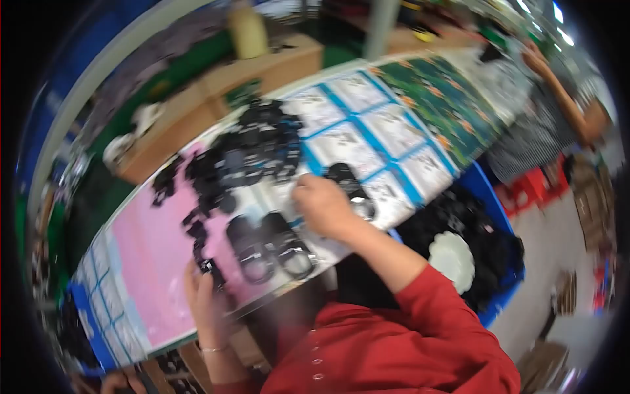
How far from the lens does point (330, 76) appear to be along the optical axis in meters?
0.468

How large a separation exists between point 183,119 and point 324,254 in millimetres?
450

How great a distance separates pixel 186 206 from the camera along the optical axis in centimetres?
36.6

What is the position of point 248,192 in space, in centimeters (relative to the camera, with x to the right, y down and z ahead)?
(-14.8, -3.5, 38.4)

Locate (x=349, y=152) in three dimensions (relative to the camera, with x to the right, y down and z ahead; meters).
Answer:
(0.058, -0.121, 0.414)

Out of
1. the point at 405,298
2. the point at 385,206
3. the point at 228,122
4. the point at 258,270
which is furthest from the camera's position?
the point at 228,122

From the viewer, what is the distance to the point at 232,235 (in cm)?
35.7

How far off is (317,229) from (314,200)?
0.043 meters

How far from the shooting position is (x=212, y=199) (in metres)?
0.370

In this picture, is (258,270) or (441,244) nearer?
(258,270)

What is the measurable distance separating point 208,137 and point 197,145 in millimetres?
35

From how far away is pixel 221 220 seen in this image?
14.42 inches

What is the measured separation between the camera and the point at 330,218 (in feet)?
0.951

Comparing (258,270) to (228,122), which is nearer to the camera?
(258,270)

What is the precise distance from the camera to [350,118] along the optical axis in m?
0.434

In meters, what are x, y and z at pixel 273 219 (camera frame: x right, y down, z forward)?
(-0.092, 0.018, 0.368)

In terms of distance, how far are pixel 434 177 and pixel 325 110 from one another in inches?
11.73

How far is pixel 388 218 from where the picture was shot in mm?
376

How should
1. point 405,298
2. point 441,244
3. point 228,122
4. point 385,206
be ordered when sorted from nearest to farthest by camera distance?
point 405,298 < point 385,206 < point 228,122 < point 441,244

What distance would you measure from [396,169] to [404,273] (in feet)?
0.742

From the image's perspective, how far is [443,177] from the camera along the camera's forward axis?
0.403 meters

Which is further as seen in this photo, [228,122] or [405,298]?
[228,122]

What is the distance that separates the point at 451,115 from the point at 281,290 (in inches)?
24.74
